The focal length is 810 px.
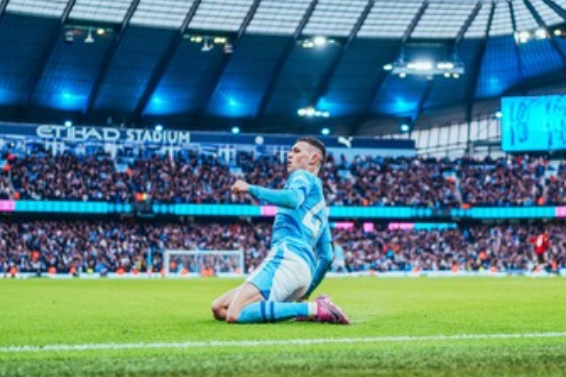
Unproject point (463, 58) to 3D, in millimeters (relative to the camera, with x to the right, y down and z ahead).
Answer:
(13305, -9588, 59493)

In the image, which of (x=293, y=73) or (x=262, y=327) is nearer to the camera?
(x=262, y=327)

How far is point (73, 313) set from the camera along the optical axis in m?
10.8

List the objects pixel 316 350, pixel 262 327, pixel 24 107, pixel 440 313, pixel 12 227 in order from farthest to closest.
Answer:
1. pixel 24 107
2. pixel 12 227
3. pixel 440 313
4. pixel 262 327
5. pixel 316 350

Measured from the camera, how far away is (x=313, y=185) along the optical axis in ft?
25.4

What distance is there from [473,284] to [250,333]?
2201 centimetres

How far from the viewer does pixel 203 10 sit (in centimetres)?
5083

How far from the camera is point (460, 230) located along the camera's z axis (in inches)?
2278

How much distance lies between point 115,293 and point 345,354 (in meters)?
14.8

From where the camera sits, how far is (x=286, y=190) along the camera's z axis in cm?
750

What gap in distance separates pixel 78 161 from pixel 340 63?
64.3ft

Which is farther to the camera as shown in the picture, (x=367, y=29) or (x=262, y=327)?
(x=367, y=29)

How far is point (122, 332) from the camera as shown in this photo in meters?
7.40

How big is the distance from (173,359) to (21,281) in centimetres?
3043

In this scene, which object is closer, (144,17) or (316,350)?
(316,350)

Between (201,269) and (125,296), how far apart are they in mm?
30899

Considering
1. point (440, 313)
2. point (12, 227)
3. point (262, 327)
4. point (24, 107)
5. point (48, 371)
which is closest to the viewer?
point (48, 371)

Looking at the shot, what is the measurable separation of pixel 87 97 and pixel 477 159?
29136 mm

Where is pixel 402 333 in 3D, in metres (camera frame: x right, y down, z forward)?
(1.02, 1.23, 6.99)

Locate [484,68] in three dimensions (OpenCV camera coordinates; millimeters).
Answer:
(15099, -9024, 60780)

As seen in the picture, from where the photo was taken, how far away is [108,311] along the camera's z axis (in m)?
11.1

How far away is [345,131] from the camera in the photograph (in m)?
69.2

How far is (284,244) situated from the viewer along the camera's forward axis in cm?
781
